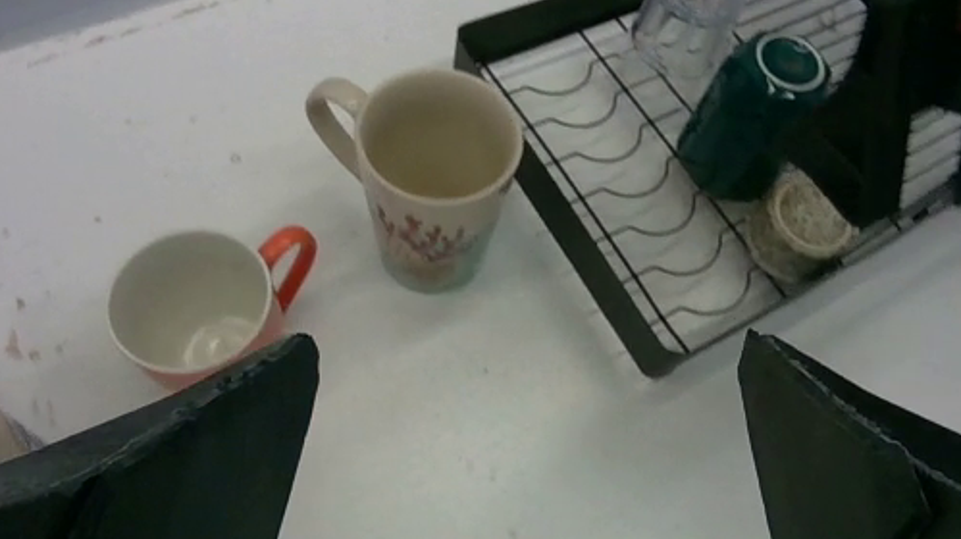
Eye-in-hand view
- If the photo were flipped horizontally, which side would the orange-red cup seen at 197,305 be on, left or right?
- right
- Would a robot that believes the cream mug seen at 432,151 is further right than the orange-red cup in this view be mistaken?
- no
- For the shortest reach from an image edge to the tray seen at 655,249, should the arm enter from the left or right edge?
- right
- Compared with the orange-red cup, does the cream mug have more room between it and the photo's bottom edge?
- yes
